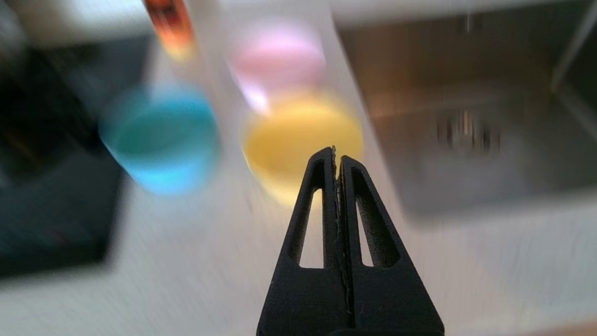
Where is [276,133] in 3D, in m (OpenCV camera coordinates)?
(-0.024, -0.038, 0.400)

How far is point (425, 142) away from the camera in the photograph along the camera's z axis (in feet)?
2.276

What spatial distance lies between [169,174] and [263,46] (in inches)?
8.98

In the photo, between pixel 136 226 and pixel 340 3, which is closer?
pixel 136 226

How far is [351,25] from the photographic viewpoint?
614 millimetres

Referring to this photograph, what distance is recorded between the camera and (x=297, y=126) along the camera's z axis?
1.326 feet

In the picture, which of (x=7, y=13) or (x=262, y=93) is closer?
(x=262, y=93)

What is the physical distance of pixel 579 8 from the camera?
0.647 m

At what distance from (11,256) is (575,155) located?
86.0 cm

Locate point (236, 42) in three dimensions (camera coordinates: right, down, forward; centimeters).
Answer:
(-9.8, -19.9, 56.9)

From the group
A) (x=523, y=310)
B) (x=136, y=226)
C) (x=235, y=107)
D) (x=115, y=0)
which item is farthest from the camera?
(x=115, y=0)

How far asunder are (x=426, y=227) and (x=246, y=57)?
1.011 ft

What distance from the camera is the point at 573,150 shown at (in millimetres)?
655

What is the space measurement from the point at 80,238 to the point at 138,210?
0.061 metres

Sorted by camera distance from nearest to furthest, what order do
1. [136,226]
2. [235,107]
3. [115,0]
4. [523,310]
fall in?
[523,310]
[136,226]
[235,107]
[115,0]

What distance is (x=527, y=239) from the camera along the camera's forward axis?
32.7 cm

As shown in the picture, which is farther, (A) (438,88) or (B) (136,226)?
(A) (438,88)

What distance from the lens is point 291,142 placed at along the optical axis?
410 mm

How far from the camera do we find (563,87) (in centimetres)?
74.1

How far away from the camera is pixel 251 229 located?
1.165 feet

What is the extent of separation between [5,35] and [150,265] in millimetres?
429

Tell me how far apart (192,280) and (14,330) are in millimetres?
161

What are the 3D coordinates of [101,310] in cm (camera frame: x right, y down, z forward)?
(-17.8, 12.9, 31.5)
